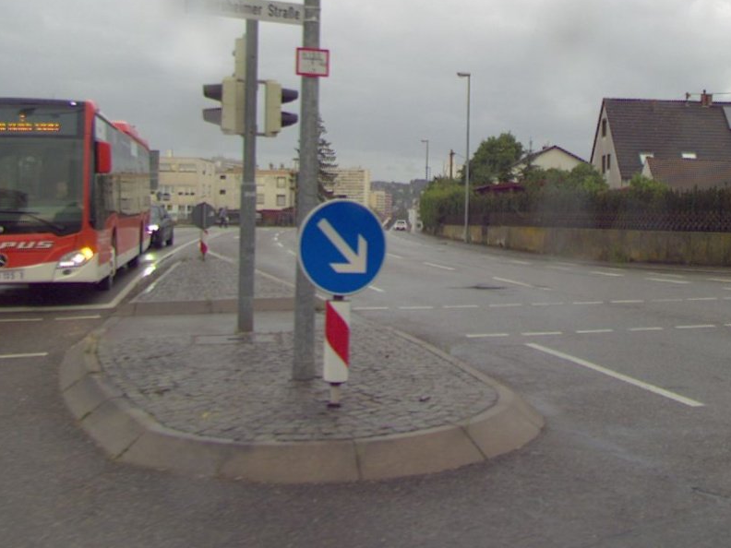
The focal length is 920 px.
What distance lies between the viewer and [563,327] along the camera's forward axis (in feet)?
34.4

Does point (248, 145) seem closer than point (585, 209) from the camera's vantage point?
Yes

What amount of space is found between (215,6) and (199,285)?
27.8 feet

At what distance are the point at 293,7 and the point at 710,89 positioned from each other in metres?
66.1

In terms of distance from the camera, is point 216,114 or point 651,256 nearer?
point 216,114

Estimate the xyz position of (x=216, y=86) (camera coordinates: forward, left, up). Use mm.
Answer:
(10160, 1647, 2023)

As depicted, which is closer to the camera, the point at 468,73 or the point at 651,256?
the point at 651,256

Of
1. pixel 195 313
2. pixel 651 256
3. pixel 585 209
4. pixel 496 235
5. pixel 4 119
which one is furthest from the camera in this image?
pixel 496 235

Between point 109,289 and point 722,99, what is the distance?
60.7 metres

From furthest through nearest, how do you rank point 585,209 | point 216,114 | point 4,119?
point 585,209 > point 4,119 > point 216,114

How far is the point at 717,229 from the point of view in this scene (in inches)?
1019

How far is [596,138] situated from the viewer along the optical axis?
69.2m

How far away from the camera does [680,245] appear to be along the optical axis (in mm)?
26756

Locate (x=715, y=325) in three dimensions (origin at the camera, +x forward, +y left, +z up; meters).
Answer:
(10.67, -4.13, -0.57)

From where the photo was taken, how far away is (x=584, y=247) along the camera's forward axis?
30479 mm

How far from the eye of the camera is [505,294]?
14.9 m

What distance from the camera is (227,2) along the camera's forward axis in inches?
253

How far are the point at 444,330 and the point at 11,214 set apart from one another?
22.4ft

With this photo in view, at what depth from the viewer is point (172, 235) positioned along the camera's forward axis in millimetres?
34567

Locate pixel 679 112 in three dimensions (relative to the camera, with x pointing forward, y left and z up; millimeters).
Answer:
(65490, -23154, 11477)

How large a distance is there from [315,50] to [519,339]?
4088mm

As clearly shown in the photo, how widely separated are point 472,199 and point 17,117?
3373cm

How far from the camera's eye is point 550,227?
107 feet
